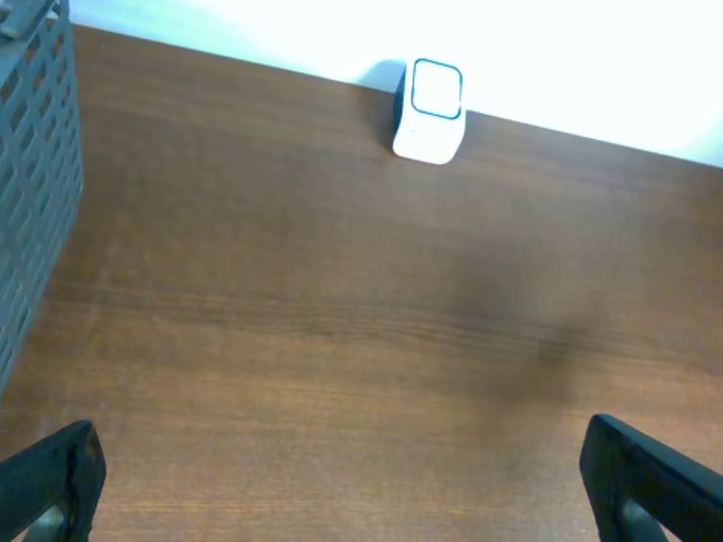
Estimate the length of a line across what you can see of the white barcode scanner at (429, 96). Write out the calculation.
True span ≈ 13.6 cm
Edges: (428, 161), (431, 60)
Span in pixels = sqrt((431 - 428)^2 + (161 - 60)^2) = 101 px
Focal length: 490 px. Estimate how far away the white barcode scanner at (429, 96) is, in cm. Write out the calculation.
Distance from the camera = focal length * true span / span in pixels = 490 * 13.6 / 101 = 66.0 cm
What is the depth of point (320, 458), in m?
0.455
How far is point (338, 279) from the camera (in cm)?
56.0
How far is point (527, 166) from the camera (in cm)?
75.3
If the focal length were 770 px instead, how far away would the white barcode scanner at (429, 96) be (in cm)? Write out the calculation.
Distance from the camera = focal length * true span / span in pixels = 770 * 13.6 / 101 = 103.7 cm
